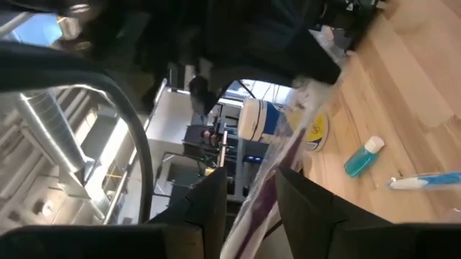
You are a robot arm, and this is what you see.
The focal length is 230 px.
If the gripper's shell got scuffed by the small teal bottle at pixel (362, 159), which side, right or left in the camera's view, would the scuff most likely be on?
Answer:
right
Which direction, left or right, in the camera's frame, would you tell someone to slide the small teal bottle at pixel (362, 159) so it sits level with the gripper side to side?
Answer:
left
